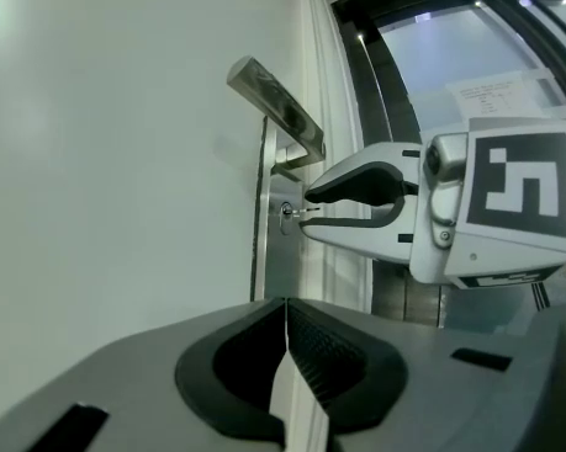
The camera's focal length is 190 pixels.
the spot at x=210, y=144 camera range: 15 centimetres
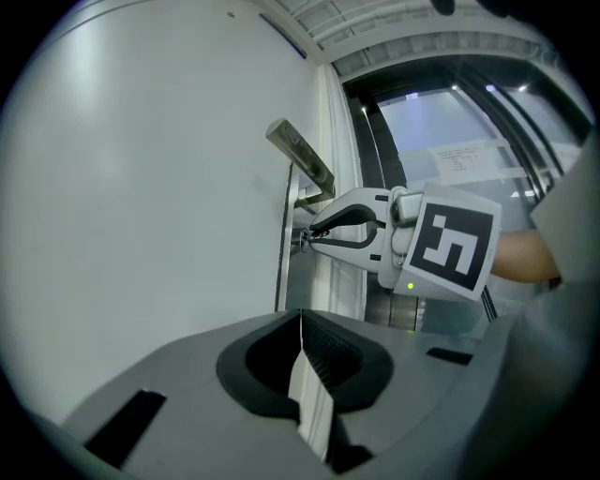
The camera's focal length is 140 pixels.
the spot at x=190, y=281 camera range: 10 centimetres
